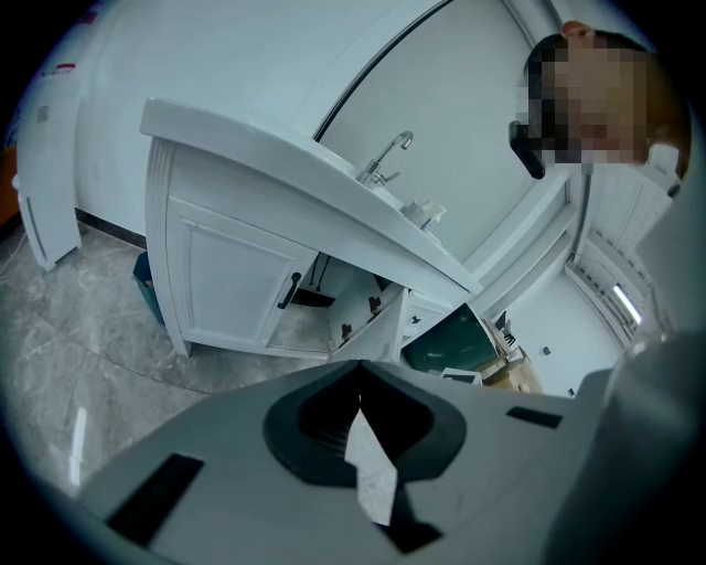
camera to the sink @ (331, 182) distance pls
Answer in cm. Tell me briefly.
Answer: Relative to the camera, the sink @ (331, 182) sits at a depth of 20.5cm.
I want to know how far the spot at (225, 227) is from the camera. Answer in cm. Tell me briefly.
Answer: Measured from the camera, the spot at (225, 227) is 23.1cm away.
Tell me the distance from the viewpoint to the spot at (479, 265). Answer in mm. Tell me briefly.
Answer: The distance between the lens and the spot at (479, 265) is 1349mm.
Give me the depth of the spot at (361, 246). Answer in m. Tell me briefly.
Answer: The camera sees the spot at (361, 246) at a depth of 0.326m.
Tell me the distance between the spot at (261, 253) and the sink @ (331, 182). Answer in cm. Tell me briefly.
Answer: Going straight from the spot at (261, 253) to the sink @ (331, 182) covers 18.4cm.
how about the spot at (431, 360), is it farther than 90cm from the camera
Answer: Yep.
